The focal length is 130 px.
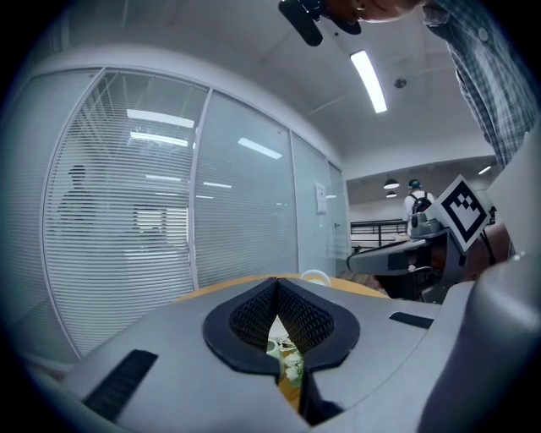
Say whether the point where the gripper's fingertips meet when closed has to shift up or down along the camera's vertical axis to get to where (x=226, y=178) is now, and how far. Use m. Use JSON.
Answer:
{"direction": "up", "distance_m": 0.346}

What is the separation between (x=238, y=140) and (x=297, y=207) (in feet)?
3.06

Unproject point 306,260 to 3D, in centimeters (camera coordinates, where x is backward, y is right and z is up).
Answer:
(-151.0, 40.2, -54.6)

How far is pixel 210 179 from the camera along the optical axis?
836mm

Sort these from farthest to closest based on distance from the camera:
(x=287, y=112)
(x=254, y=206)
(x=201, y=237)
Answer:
(x=287, y=112), (x=254, y=206), (x=201, y=237)

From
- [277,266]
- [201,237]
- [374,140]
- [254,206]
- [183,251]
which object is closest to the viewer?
[183,251]

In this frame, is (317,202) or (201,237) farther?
(317,202)

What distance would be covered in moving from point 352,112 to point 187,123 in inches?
119.58

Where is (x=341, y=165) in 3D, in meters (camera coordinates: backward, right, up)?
(-2.751, 1.613, 1.222)

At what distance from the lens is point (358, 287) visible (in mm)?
537

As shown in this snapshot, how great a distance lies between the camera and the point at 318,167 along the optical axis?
195.6 cm

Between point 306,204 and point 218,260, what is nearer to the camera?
point 218,260

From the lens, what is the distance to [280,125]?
1.42 m

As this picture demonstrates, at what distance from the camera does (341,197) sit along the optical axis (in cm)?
253.6

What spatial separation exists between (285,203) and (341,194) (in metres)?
1.85

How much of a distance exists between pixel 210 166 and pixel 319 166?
1.76 metres

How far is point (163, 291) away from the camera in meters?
0.56

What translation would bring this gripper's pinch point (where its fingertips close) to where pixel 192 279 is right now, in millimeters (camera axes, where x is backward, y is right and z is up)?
(-585, -536, -358)

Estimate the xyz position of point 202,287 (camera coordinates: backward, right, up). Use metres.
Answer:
(-0.731, -0.482, -0.481)

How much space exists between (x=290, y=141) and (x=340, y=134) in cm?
218.2

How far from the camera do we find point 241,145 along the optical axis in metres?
1.03

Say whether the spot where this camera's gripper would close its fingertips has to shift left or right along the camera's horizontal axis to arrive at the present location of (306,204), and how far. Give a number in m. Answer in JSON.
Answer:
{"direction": "right", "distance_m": 0.408}

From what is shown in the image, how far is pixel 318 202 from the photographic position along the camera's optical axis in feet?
5.98

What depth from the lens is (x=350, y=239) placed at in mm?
2688

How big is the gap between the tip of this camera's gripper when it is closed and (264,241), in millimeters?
1025

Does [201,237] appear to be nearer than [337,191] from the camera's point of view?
Yes

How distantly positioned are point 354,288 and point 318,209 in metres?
1.38
